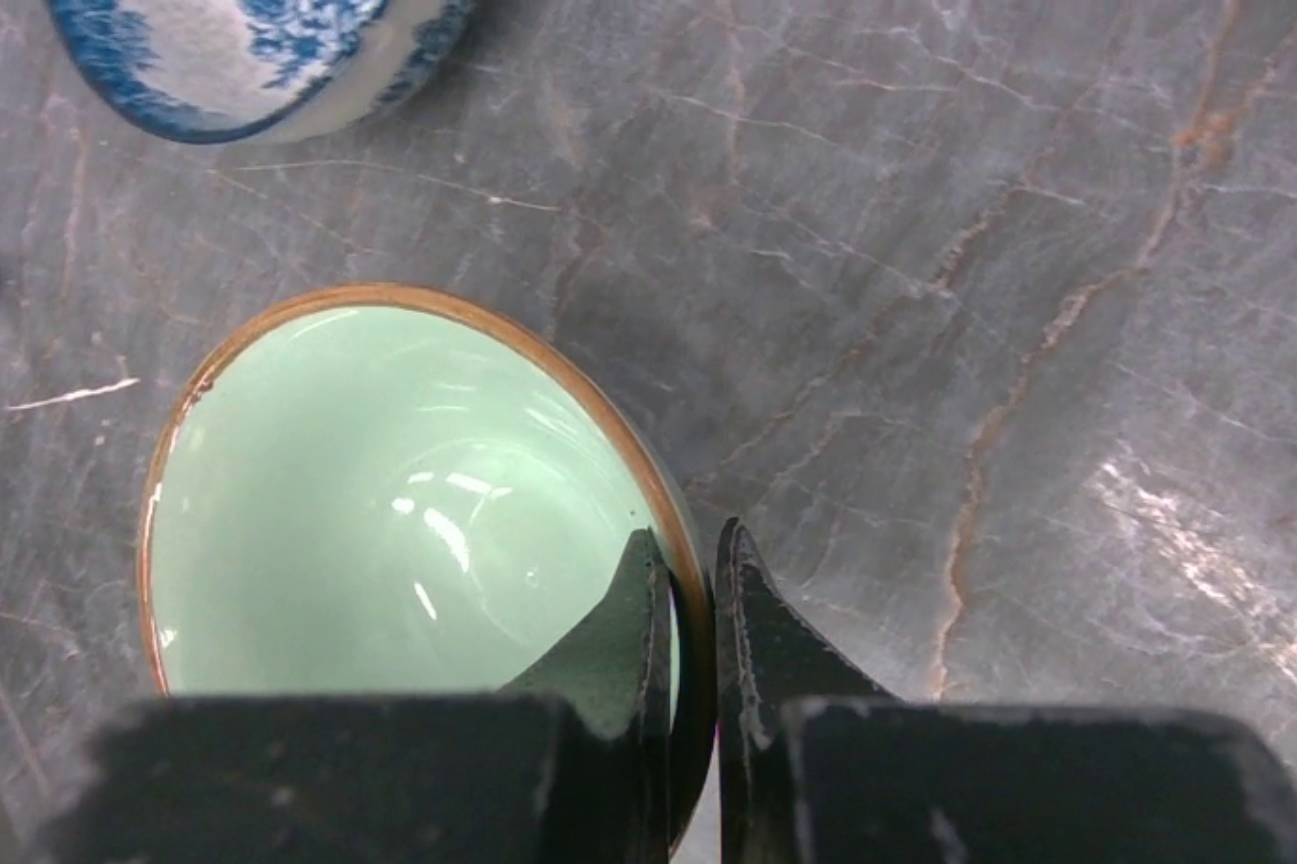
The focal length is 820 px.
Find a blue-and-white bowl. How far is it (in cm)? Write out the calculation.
Pixel: (221, 70)
Edges: (81, 71), (432, 71)
Span in the image = 432 − 81 = 351 px
Real span ≈ 8.2 cm
Distance = focal length × real span ÷ span in the image = 820 × 8.2 ÷ 351 = 19.2 cm
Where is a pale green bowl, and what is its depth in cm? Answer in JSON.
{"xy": [403, 484], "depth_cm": 17.0}
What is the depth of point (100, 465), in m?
0.276
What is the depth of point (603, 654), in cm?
8.7
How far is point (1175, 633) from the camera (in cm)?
16.5
